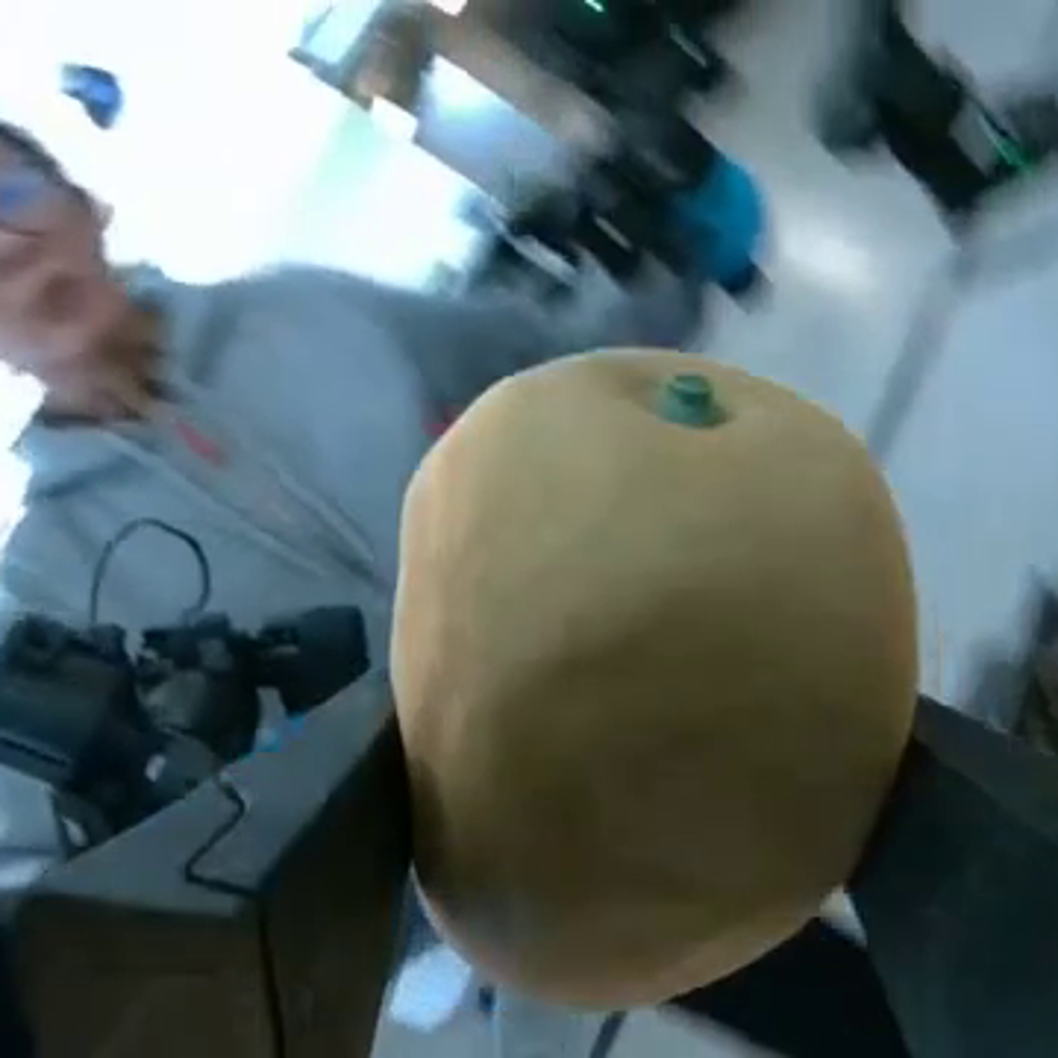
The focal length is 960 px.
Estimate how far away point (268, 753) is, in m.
0.080
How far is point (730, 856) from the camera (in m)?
0.082
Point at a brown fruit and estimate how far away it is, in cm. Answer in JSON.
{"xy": [648, 706], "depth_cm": 7.7}
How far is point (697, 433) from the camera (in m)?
0.081
